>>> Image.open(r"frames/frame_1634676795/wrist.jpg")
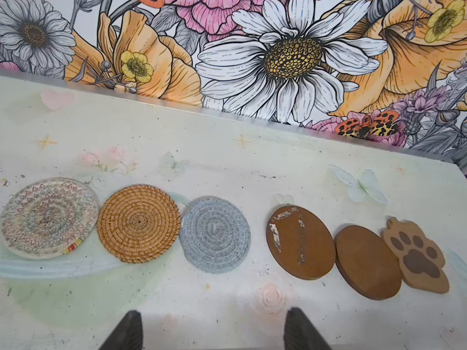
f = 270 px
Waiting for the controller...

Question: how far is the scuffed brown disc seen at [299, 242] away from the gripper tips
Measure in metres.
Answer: The scuffed brown disc seen at [299, 242] lies roughly 0.339 m from the fingertips.

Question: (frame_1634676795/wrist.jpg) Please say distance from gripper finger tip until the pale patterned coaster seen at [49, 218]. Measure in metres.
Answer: Straight-line range from the fingertips to the pale patterned coaster seen at [49, 218]: 0.316 m.

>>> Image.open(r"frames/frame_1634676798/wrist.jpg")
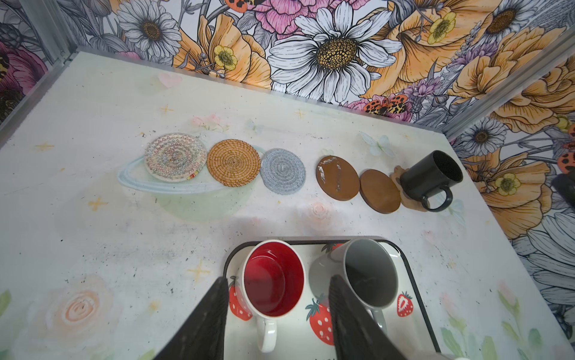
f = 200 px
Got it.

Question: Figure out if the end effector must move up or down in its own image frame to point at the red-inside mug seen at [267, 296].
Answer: For the fingers to point right at the red-inside mug seen at [267, 296], the wrist-cam view says move down.

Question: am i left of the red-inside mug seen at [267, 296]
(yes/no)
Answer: No.

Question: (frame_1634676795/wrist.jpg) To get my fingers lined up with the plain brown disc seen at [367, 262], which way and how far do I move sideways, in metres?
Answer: The TCP must translate sideways to align with the plain brown disc seen at [367, 262], by 0.240 m to the right.

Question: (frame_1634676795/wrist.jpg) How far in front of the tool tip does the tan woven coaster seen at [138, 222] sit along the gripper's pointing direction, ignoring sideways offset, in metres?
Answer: The forward offset of the tan woven coaster seen at [138, 222] from the gripper's fingertips along the tool axis is 0.235 m.

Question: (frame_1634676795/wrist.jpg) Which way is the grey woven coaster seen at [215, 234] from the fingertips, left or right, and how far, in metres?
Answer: The arm's lateral step to align the jaws with the grey woven coaster seen at [215, 234] is 0.004 m to the right.

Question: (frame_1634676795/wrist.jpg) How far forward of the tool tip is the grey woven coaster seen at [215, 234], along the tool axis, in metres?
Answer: The remaining forward travel before the fingers are even with the grey woven coaster seen at [215, 234] is 0.243 m.

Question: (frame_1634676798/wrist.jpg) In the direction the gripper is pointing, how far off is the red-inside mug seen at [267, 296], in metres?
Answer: For the fingertips to be even with the red-inside mug seen at [267, 296], the arm must advance 0.137 m.

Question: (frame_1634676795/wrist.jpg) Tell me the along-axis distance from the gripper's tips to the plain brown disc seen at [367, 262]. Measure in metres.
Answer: The along-axis distance from the fingertips to the plain brown disc seen at [367, 262] works out to 0.249 m.

